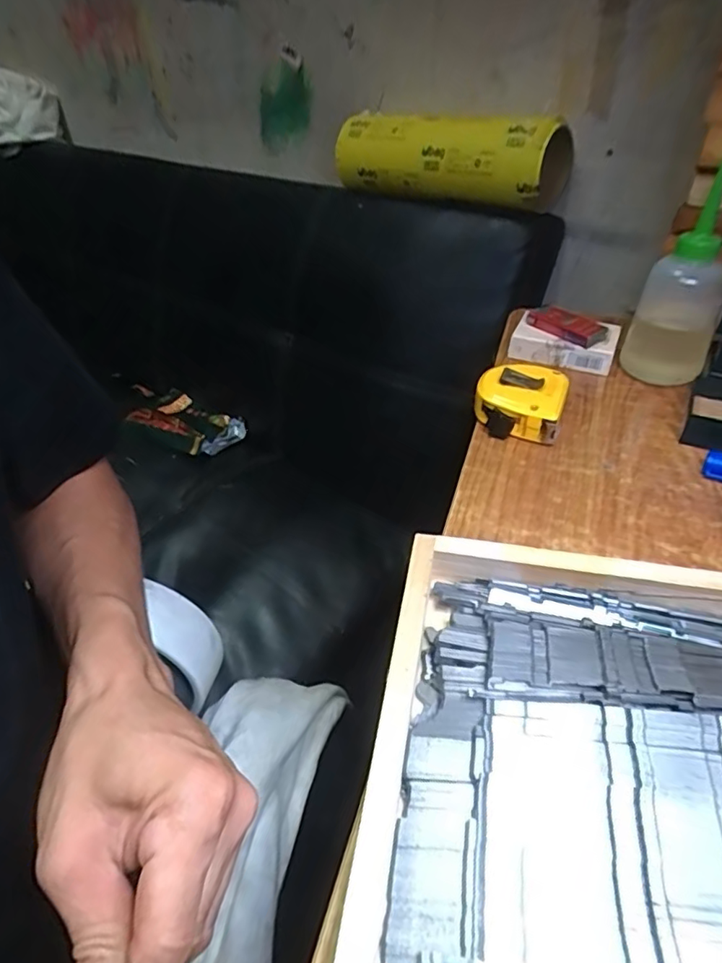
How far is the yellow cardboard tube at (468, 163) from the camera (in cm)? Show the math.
Endpoints: (335, 159), (572, 165)
Physical size ≈ 31.6 cm
Size in the image = sqrt((572 - 335)^2 + (165 - 159)^2) = 237 px
Focal length ≈ 550 px
Distance = focal length * physical size / size in the image = 550 * 31.6 / 237 = 73.3 cm
